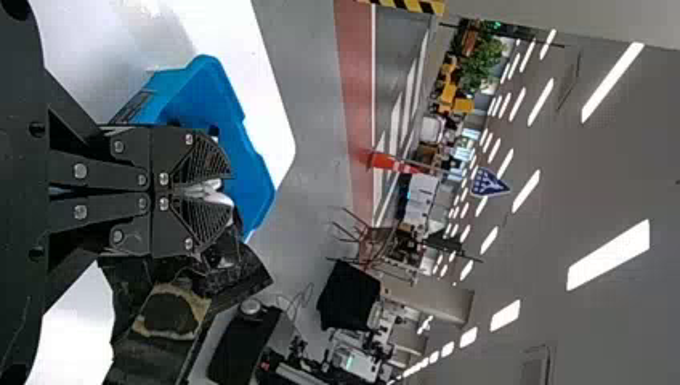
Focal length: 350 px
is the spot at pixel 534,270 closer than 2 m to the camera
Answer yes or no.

No.

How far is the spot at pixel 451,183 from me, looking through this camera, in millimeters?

Roughly 8745 mm.

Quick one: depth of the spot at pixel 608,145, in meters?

Roughly 3.669 m.

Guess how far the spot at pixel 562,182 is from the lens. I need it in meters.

Roughly 4.580 m.

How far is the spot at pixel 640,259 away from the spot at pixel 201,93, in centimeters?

Roughly 338.6 cm.

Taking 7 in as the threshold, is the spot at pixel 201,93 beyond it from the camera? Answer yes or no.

Yes.

